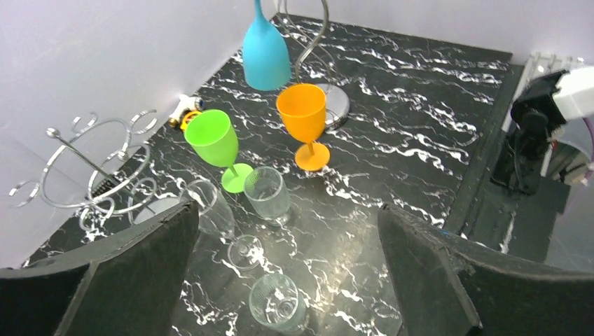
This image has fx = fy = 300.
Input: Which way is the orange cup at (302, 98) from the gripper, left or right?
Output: right
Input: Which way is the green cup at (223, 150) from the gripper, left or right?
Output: left
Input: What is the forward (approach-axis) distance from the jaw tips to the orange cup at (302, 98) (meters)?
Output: 0.372 m
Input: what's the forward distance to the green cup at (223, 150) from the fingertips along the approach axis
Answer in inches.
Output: 11.2 in
